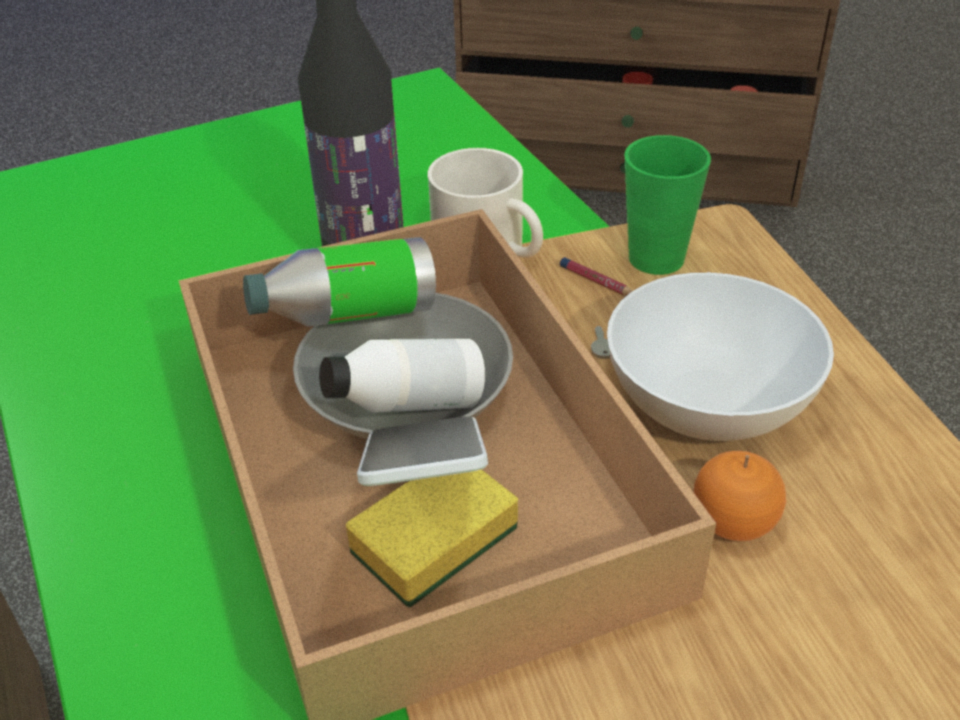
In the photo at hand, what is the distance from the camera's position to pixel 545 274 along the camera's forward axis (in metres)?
0.955

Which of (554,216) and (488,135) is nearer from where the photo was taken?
(554,216)

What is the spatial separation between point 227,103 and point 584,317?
230.5 cm

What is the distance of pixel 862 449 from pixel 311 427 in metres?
0.416

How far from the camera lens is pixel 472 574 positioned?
69.9 cm

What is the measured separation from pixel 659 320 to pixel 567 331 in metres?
0.110

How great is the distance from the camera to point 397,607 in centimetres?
68.0

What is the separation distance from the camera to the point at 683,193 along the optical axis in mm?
886

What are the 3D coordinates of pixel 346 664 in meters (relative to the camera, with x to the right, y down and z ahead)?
(-0.074, 0.168, 0.580)

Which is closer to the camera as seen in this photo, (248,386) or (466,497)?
(466,497)

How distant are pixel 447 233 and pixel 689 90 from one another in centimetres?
151.3

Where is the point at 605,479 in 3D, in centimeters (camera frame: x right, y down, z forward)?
(9.1, 8.7, 76.0)

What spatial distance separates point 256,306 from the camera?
30.68 inches

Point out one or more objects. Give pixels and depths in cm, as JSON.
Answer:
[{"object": "sponge", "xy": [431, 531], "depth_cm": 68.7}, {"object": "key", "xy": [600, 345], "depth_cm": 87.3}]

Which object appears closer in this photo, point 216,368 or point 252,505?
point 252,505

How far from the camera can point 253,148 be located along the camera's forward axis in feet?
3.758

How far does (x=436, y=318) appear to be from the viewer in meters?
0.864

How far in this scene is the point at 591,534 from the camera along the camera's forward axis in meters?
0.722
